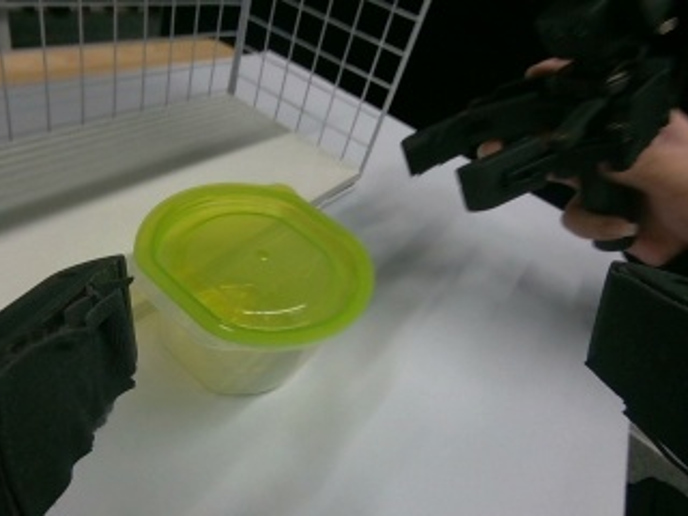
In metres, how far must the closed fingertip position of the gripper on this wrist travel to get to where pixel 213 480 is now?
0.126

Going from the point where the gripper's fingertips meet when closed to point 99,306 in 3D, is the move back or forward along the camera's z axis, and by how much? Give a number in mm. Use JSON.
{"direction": "back", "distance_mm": 38}

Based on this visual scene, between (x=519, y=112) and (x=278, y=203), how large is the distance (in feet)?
0.496

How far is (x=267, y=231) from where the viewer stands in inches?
8.93

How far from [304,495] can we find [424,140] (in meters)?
0.201

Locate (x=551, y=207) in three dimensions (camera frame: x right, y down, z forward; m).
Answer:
(0.219, -0.054, 0.507)

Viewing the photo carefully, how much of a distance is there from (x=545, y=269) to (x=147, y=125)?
0.343 meters

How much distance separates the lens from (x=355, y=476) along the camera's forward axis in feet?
0.689

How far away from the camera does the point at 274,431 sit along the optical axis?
8.35 inches

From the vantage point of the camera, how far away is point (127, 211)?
0.267 metres

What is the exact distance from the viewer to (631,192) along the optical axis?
0.277m

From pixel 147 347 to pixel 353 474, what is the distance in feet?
0.376

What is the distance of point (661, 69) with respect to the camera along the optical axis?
23.2 cm

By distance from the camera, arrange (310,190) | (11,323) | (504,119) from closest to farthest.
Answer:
1. (11,323)
2. (504,119)
3. (310,190)

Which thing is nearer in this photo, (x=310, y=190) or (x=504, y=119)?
(x=504, y=119)

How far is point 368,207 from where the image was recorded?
38.8cm

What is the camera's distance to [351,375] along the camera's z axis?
0.252m

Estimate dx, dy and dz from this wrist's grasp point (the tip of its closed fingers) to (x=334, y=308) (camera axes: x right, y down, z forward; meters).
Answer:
(-0.008, 0.015, 0.087)

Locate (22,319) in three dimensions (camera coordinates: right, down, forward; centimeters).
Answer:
(-4.5, 0.9, 6.3)

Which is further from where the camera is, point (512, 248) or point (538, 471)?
point (512, 248)

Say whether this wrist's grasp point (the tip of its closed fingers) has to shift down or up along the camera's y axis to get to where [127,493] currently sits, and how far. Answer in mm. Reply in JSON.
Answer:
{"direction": "down", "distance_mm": 84}

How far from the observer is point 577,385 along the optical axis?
307mm

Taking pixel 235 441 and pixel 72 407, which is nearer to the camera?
pixel 72 407

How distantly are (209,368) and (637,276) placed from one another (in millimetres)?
174

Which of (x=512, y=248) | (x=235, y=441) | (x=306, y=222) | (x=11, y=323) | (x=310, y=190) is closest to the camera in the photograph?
(x=11, y=323)

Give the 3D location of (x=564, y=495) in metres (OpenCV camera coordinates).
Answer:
(0.110, 0.120, 0.240)

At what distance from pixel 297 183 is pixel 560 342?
22.0 centimetres
